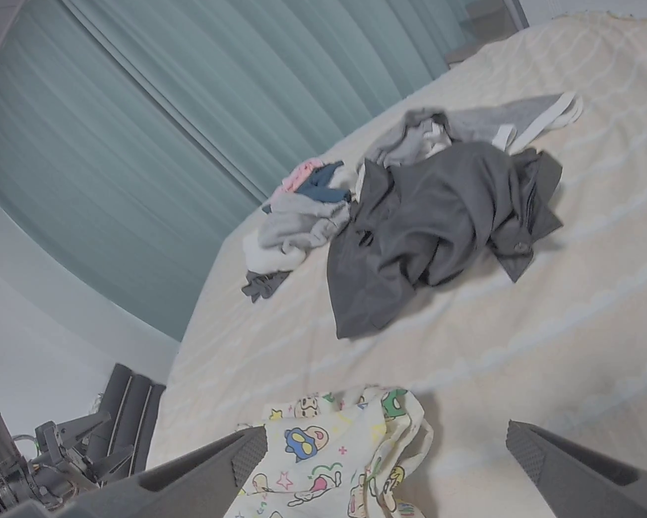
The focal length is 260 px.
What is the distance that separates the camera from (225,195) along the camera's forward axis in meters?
1.614

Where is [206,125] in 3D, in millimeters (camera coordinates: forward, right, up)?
(1358, -666, 743)

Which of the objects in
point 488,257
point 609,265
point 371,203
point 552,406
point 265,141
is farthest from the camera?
point 265,141

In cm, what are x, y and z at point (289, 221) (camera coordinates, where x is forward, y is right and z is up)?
(56.1, -7.4, 7.9)

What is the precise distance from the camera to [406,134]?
1.449ft

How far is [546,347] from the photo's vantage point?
15.0 centimetres

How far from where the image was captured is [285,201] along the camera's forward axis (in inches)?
22.95

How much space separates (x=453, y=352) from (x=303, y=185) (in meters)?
0.488

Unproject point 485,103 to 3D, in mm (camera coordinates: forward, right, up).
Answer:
(506, 365, 395)

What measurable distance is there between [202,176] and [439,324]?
165.7cm

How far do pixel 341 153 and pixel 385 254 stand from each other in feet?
2.908

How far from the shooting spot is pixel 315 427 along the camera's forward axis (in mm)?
217

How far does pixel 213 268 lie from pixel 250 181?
58.6cm

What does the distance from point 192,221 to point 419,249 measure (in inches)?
70.44

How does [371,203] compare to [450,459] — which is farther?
[371,203]

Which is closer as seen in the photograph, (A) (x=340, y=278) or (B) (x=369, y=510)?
(B) (x=369, y=510)

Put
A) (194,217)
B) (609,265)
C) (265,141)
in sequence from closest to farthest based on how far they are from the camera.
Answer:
(609,265)
(265,141)
(194,217)

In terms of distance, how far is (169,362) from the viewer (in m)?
2.095

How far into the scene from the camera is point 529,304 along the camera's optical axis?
183 mm

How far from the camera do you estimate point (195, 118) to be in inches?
52.37

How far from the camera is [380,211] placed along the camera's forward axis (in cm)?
38.0

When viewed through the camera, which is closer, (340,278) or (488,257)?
(488,257)

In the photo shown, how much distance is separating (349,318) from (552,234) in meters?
0.247
